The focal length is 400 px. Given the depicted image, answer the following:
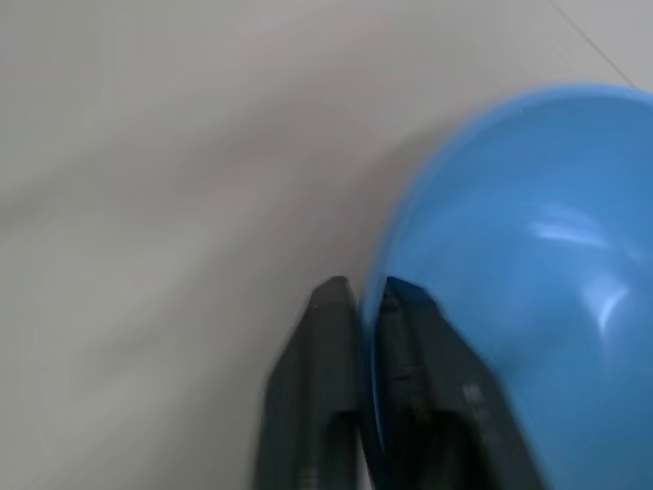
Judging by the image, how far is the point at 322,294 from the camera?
3.04 inches

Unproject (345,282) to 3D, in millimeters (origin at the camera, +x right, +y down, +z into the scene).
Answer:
(5, 8, 83)

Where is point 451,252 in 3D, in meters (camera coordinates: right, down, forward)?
(0.038, 0.002, 0.117)

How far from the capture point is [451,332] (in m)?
0.07

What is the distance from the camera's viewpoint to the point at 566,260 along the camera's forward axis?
0.433 feet

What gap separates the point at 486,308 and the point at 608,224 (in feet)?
0.17

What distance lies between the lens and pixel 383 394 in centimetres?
6.8

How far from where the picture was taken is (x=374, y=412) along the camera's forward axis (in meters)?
0.07

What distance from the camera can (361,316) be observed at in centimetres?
8.3

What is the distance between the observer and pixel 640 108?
100 millimetres

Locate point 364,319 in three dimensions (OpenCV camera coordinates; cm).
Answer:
(0.9, 1.5, 8.3)

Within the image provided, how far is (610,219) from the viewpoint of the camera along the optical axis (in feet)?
0.43

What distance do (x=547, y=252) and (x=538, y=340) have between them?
29 mm

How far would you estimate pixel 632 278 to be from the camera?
135mm
